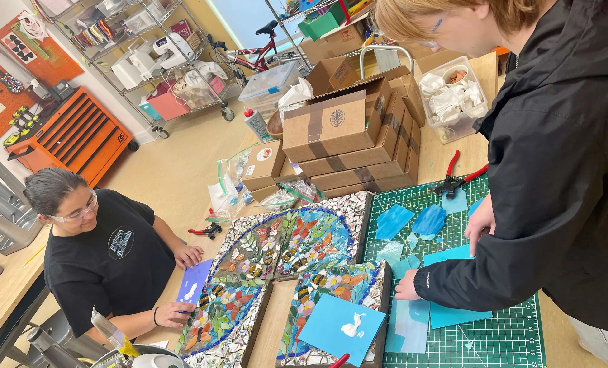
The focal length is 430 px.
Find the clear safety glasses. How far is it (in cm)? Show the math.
Pixel: (81, 212)
Opposite edges: (59, 221), (97, 200)
Size in the image = √((97 − 59)² + (221 − 200)²) = 43 px
True size ≈ 13.5 cm
Depth = focal length × true size / size in the image = 430 × 13.5 / 43 = 135.0 cm
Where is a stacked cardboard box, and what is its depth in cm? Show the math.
Pixel: (353, 146)
Opposite edges: (283, 136), (419, 142)
Size in the image = √((419 − 283)² + (142 − 136)²) = 136 px
True size ≈ 39.3 cm
Depth = focal length × true size / size in the image = 430 × 39.3 / 136 = 124.3 cm
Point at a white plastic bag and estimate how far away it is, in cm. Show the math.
Pixel: (295, 97)
Opposite edges: (279, 113), (309, 82)
Size in the image = √((309 − 279)² + (113 − 82)²) = 43 px
True size ≈ 15.2 cm
Depth = focal length × true size / size in the image = 430 × 15.2 / 43 = 152.0 cm
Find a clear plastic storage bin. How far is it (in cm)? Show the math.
Pixel: (464, 116)
Opposite edges: (453, 140), (460, 56)
Size in the image = √((460 − 453)² + (140 − 56)²) = 84 px
True size ≈ 25.4 cm
Depth = focal length × true size / size in the image = 430 × 25.4 / 84 = 130.0 cm
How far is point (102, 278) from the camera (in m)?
1.431
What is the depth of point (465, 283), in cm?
78.3
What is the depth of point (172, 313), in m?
1.262
